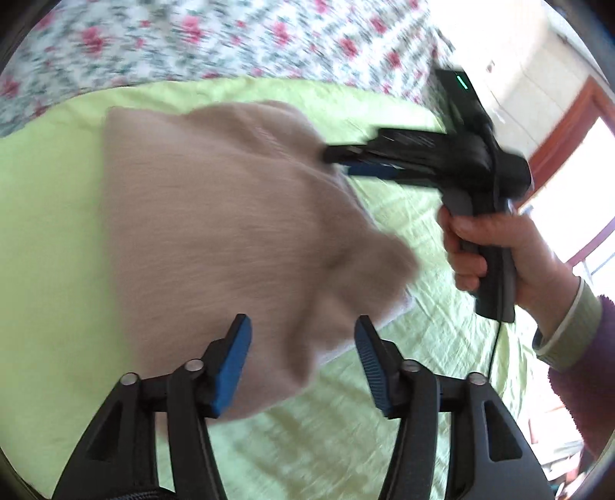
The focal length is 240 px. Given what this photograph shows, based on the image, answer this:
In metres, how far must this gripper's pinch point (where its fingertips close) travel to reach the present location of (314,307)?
0.025

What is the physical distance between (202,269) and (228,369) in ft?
0.245

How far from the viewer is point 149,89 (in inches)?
7.85

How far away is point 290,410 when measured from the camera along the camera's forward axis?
0.152 metres

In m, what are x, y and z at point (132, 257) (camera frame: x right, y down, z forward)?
(-0.106, 0.000, 0.121)

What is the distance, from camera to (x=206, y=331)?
121mm

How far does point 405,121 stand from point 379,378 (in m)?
0.515

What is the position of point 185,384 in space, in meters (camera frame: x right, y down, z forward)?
(-0.038, 0.041, 0.062)

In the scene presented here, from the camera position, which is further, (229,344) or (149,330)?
(149,330)

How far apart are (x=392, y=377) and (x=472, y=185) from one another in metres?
0.125

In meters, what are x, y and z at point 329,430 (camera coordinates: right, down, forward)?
(0.021, 0.132, 0.146)

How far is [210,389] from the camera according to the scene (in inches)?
2.57

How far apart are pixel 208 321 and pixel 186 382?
0.209ft

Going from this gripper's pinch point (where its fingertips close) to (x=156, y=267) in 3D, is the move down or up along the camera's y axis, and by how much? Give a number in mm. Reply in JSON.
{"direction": "up", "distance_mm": 29}

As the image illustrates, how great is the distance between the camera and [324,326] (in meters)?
0.147

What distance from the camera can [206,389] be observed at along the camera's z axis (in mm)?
65

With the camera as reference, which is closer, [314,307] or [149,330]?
[149,330]

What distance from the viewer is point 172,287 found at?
124mm

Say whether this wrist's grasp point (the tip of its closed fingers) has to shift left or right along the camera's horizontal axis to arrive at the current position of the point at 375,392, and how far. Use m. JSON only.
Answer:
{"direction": "right", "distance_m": 0.027}

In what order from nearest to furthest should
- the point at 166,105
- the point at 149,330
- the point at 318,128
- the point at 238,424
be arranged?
the point at 149,330 < the point at 238,424 < the point at 166,105 < the point at 318,128

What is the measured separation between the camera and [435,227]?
296 mm

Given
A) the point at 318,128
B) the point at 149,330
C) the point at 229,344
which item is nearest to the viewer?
the point at 229,344

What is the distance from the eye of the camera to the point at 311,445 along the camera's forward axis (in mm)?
139

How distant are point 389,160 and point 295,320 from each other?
0.125 m

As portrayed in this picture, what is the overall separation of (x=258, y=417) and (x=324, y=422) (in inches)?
1.98

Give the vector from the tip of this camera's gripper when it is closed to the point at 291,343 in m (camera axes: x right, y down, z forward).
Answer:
(-0.007, 0.018, 0.010)

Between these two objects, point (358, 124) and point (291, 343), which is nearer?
point (291, 343)
